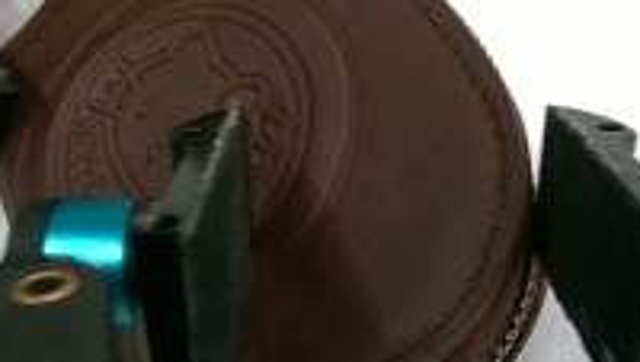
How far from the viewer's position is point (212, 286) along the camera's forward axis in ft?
0.257

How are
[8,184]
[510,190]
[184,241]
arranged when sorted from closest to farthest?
[184,241]
[510,190]
[8,184]

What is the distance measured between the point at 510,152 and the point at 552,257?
0.055 feet

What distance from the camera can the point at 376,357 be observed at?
89 millimetres

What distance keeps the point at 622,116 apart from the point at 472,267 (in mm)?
75

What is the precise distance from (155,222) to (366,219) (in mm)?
32

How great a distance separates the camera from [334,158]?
9.8cm

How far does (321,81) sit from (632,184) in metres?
0.046

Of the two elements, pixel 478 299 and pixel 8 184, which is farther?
pixel 8 184

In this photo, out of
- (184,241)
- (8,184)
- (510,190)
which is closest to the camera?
(184,241)

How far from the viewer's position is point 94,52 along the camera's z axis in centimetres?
12.3

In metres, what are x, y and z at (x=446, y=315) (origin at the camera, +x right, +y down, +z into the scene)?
(0.016, 0.017, 0.087)

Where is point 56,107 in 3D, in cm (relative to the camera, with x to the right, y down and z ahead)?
(-4.6, -1.3, 12.3)

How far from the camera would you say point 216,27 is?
0.372 ft

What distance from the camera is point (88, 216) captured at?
0.078m

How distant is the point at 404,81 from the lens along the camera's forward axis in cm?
9.9

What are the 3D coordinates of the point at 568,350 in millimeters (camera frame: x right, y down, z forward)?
(44, 30, 120)

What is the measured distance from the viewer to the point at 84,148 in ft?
0.381

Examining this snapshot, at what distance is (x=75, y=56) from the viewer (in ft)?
0.411

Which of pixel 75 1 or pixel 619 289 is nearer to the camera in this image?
pixel 619 289

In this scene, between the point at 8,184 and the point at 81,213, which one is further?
the point at 8,184

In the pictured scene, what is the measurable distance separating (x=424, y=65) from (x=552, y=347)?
0.057 m
